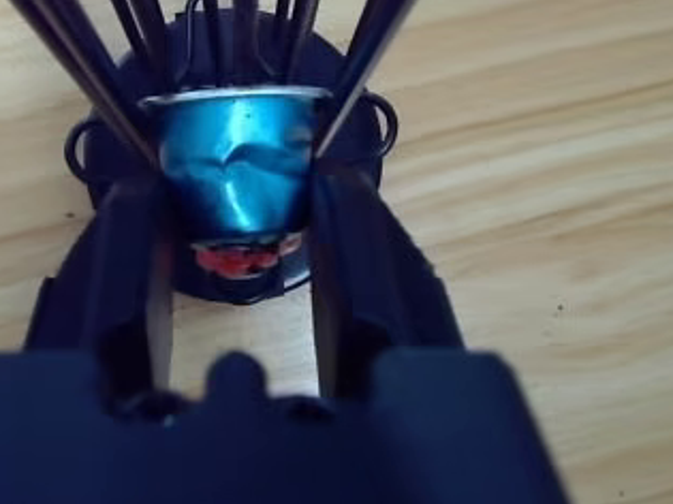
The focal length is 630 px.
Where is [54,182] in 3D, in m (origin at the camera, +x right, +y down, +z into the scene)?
(-0.105, -0.026, 0.224)

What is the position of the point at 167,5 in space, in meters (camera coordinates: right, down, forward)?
(-0.065, -0.096, 0.234)

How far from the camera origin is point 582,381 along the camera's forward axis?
25.1 centimetres

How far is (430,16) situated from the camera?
0.823 feet

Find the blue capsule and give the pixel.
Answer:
(238, 165)

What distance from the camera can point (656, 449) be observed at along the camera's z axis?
253mm

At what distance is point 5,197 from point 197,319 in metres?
0.09

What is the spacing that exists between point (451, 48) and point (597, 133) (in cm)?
6.3

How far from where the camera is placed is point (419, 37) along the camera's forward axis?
25.0 centimetres

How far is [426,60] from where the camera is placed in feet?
0.82

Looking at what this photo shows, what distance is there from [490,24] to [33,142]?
0.598ft

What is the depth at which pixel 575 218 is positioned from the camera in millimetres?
254

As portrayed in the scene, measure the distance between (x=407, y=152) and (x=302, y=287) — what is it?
65 millimetres

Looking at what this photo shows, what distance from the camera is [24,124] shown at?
0.22 m

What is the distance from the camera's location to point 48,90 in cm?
22.6
